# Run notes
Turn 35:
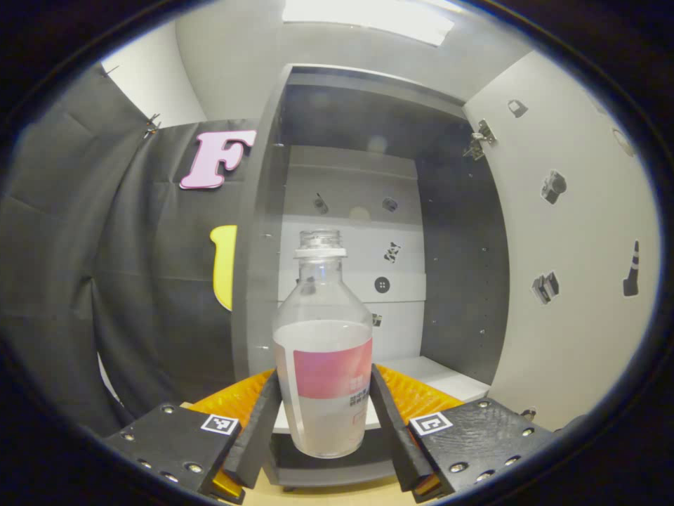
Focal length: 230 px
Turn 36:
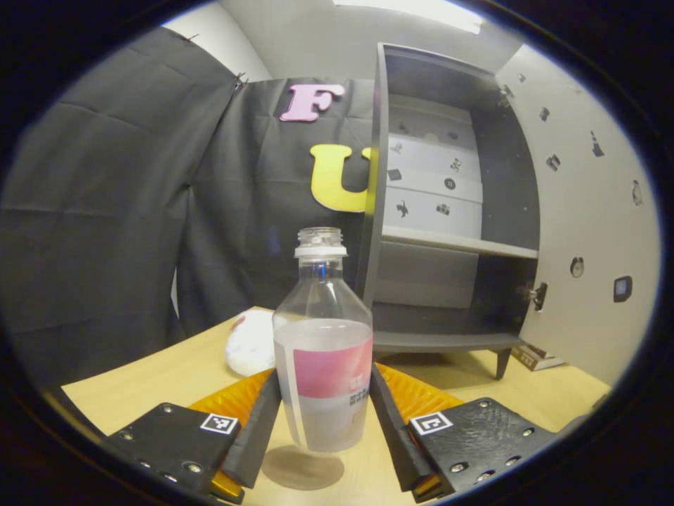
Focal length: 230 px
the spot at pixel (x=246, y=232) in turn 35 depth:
20 cm
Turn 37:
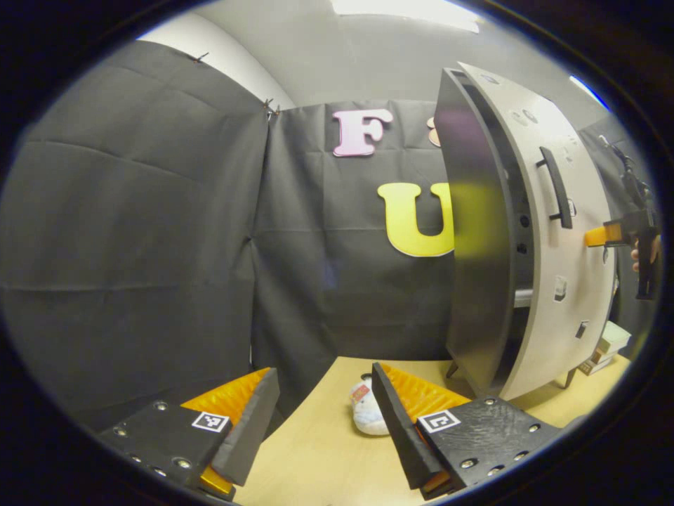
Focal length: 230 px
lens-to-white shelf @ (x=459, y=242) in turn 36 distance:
36 cm
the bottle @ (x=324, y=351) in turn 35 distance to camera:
10 cm
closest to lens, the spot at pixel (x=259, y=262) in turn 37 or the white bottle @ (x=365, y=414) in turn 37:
the white bottle @ (x=365, y=414) in turn 37
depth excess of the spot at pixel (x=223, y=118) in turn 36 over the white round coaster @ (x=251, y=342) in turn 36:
48 cm
